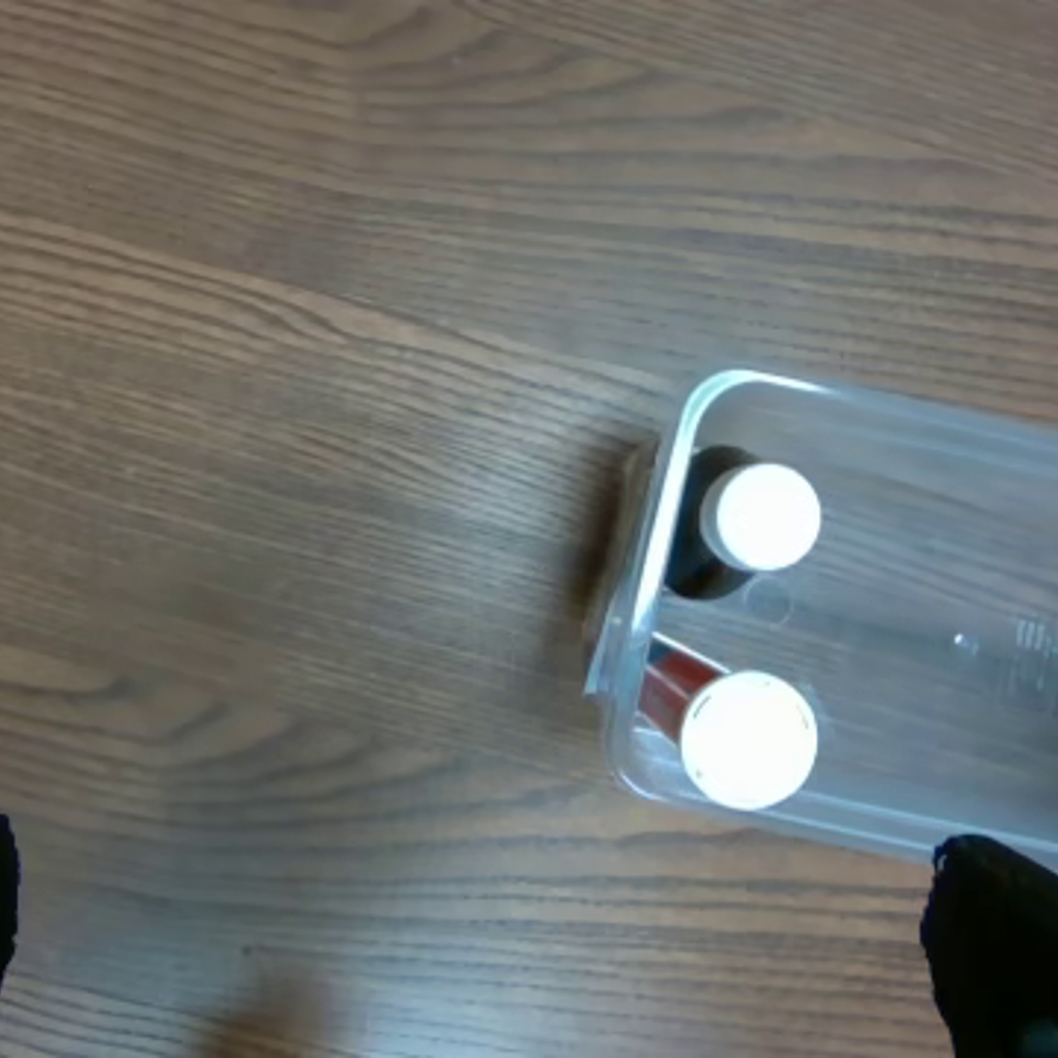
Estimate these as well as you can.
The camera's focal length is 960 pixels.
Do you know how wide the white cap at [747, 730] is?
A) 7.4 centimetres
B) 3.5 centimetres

B

